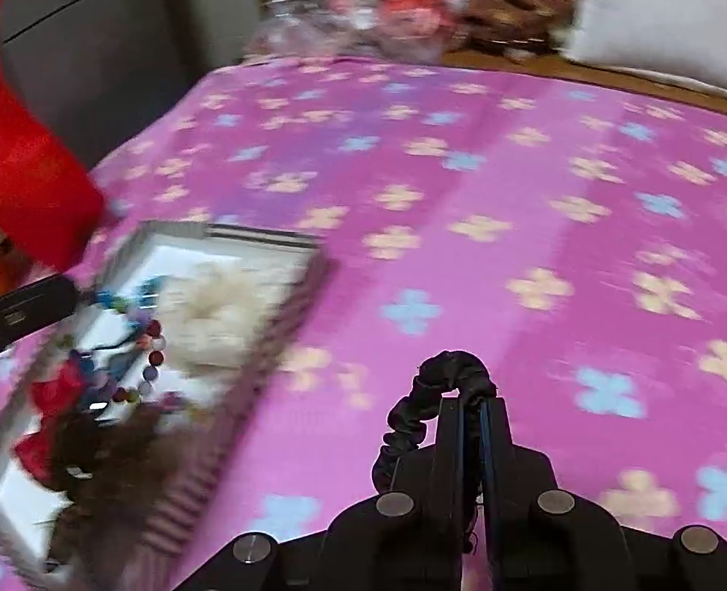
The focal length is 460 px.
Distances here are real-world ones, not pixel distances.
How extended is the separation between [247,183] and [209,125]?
0.706 feet

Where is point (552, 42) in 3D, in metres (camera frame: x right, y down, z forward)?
(0.327, -0.473, 0.705)

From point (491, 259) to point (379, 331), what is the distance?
104mm

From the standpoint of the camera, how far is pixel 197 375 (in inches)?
12.62

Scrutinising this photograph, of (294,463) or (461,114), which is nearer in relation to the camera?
(294,463)

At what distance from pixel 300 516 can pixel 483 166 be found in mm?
352

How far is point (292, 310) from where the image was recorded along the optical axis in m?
0.325

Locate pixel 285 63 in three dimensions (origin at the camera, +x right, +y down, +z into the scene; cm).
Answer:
(-16.3, -42.7, 77.8)

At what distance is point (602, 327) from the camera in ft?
0.901

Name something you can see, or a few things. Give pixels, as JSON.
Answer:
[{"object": "black scrunchie", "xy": [434, 385]}]

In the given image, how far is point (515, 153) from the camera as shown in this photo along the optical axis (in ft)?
1.435

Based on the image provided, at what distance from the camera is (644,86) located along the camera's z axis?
59.7 cm

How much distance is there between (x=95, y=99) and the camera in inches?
44.77

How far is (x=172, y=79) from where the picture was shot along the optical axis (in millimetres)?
1368

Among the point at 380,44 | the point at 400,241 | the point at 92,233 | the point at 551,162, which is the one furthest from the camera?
the point at 380,44

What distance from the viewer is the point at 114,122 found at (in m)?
1.229

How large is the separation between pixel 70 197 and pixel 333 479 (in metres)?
0.433

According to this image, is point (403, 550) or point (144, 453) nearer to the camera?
point (403, 550)
